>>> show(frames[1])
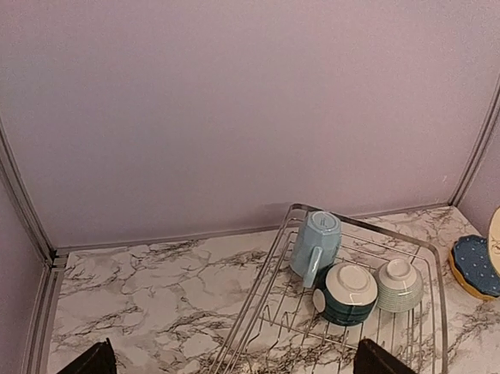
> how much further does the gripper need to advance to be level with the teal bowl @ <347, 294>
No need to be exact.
~10 inches
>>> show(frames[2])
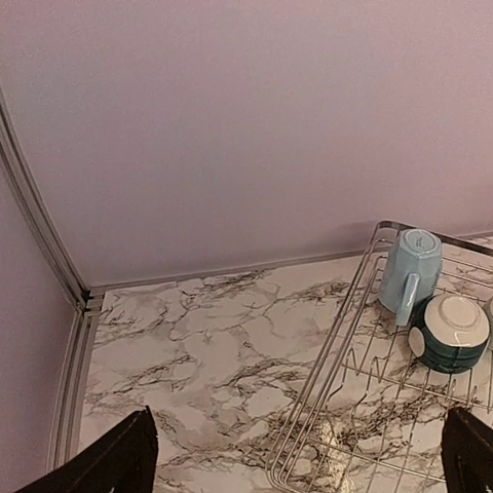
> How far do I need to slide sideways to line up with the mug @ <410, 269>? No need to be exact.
6 inches right
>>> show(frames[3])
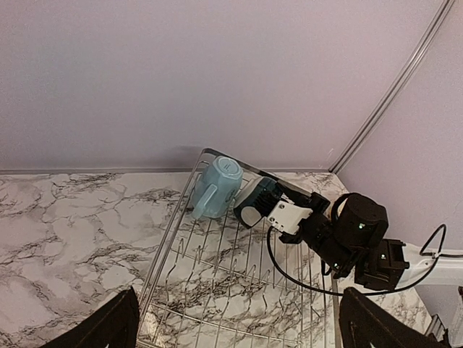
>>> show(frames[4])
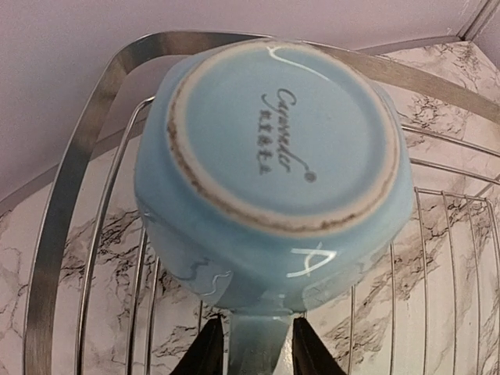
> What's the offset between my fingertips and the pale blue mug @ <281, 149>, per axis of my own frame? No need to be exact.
0 inches right, then 3 inches up, then 1 inch back
